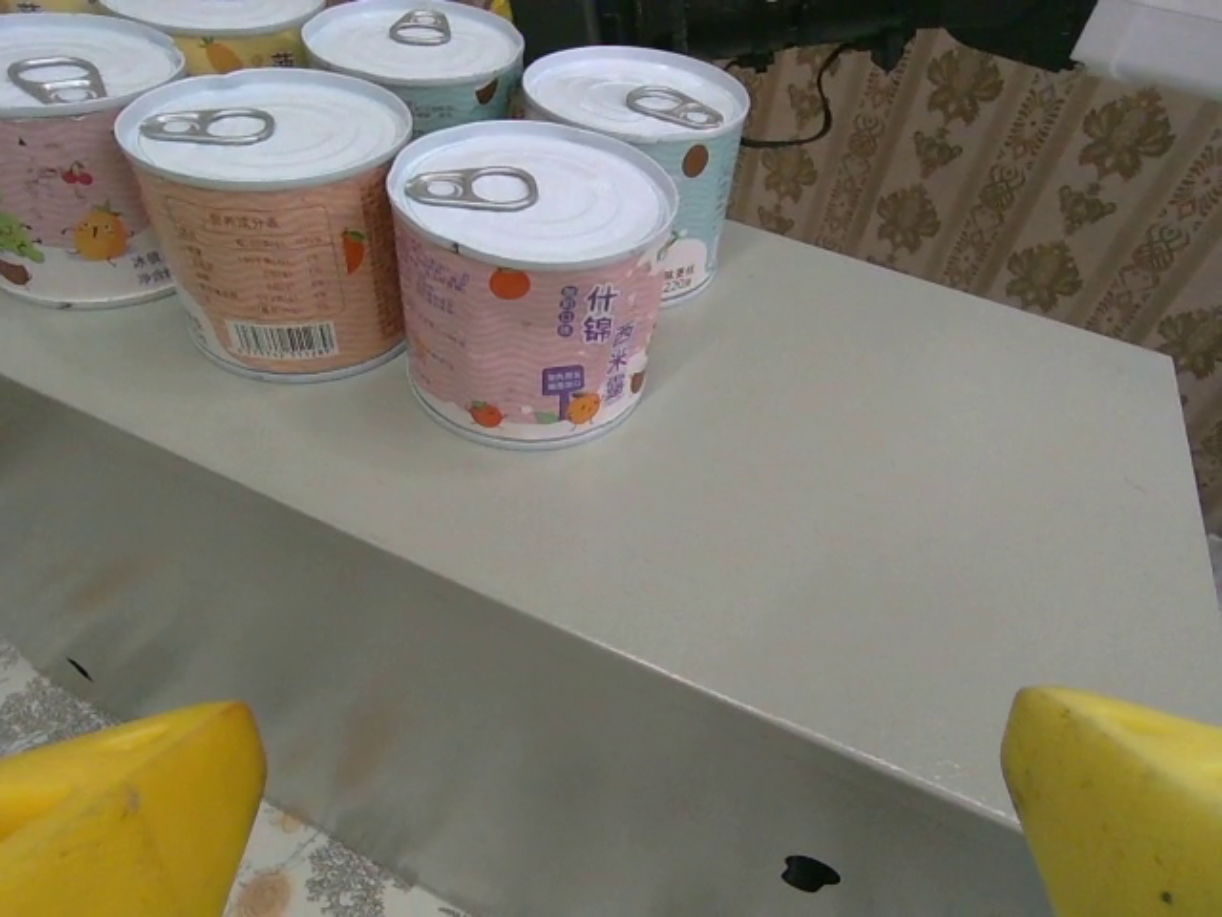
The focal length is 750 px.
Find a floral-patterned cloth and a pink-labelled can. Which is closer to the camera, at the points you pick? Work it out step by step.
Floral-patterned cloth: pixel (298, 874), depth ≈ 43.6 cm
Pink-labelled can: pixel (531, 224), depth ≈ 18.3 cm
Compare the depths: 18.3 < 43.6
Closer: pink-labelled can
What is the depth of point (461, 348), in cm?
19.1
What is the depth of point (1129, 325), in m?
0.674
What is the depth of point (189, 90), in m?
0.212
